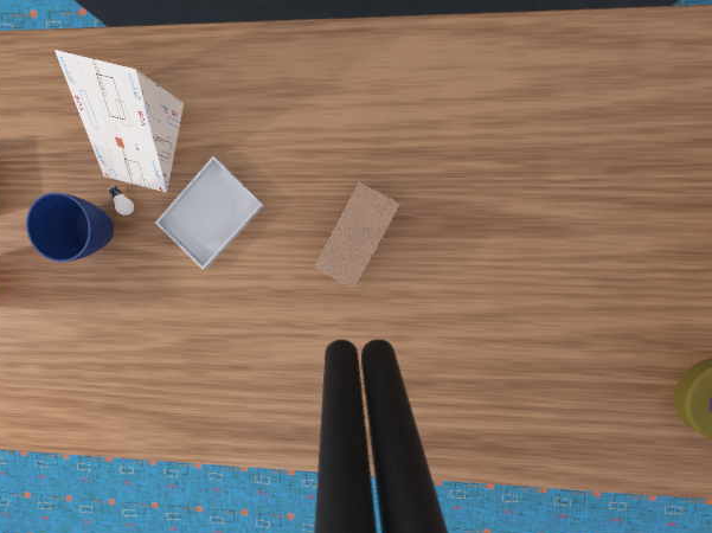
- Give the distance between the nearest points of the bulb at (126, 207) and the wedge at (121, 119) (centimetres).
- 1.0 cm
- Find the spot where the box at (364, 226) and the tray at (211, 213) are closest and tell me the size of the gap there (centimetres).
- 8.8 cm
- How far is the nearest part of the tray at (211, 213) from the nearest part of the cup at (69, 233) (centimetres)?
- 5.3 cm
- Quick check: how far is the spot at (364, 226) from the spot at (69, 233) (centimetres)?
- 35.5 cm
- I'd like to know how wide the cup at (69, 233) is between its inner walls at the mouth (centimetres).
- 7.0 cm
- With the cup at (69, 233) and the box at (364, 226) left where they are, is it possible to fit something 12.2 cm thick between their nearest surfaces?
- Yes
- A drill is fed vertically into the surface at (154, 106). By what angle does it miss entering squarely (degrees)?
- 90 degrees
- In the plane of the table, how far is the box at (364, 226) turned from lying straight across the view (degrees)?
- 62 degrees
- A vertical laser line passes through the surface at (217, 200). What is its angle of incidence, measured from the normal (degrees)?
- 0 degrees
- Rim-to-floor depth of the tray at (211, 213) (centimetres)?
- 1.0 cm
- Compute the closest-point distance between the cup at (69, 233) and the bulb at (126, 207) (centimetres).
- 1.3 cm
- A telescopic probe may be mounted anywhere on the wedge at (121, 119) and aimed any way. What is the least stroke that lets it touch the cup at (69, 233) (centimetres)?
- 3.8 cm
